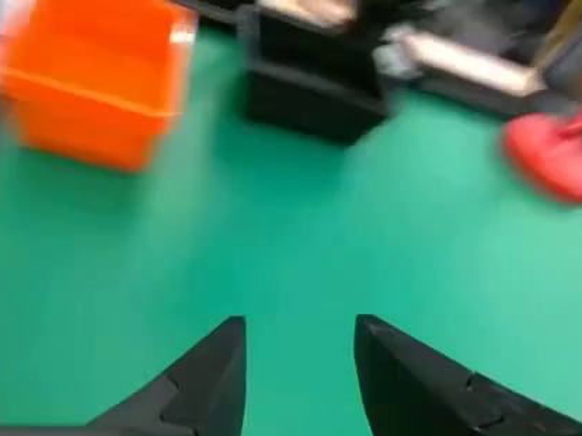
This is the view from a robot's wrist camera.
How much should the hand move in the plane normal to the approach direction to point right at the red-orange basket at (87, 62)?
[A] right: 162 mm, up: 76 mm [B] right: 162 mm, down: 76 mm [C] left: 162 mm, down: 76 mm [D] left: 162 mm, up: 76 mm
[D]
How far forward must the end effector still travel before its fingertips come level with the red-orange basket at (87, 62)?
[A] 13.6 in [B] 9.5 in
[A]
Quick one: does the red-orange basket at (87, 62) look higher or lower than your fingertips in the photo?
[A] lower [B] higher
[B]
